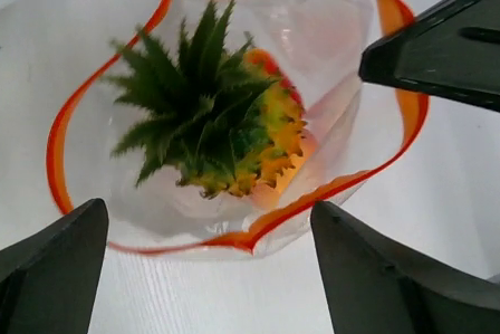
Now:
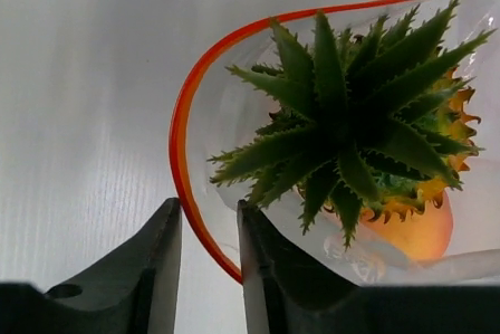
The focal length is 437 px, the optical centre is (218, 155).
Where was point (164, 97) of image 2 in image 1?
[101, 161]
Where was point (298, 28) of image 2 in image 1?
hidden
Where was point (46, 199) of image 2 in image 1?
hidden
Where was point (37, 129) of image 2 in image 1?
[17, 209]
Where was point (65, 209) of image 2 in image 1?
hidden
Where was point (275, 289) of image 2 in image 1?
on the gripper
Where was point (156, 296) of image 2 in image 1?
on the gripper
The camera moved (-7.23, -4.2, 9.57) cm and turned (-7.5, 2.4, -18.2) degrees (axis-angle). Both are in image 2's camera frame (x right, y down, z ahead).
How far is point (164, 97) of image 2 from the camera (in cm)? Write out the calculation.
Match in image 1: (101, 161)
Lens distortion: small
With the camera's turn undone = (101, 161) rotated by (7.5, -2.4, 18.2) degrees = (93, 63)
Shift in x = 93 - 164 = -71 px
Pixels from centre = 93 - 218 = -125 px
Depth = (focal length * move right - pixels from centre * move ahead) / shift = (437 * (-7.23) - (-125) * 9.57) / (-71) = (-3159.51 - (-1196.25)) / (-71) = -1963.26 / (-71) = 27.7 cm
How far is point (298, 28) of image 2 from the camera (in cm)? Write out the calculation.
Match in image 1: hidden, so can't triangulate
Estimated depth ~ 30.3 cm
